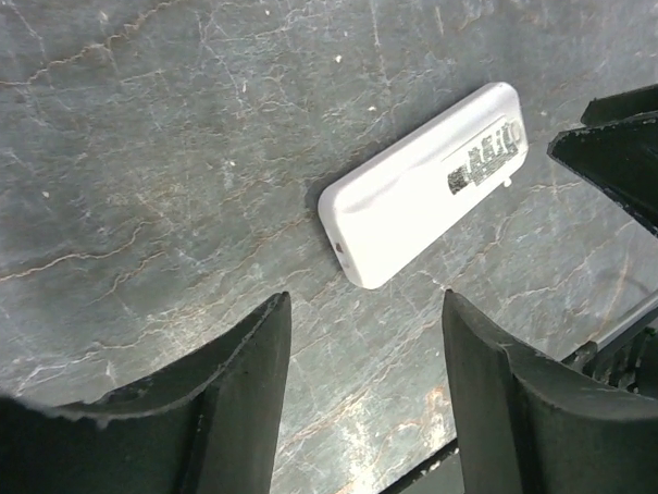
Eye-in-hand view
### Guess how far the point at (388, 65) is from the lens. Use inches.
8.2

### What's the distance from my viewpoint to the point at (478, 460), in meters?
0.097

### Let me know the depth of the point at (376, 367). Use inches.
9.2

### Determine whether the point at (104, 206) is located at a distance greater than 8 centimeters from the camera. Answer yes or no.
yes

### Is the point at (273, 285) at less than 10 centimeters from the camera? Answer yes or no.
no

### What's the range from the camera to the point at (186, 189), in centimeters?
16.6

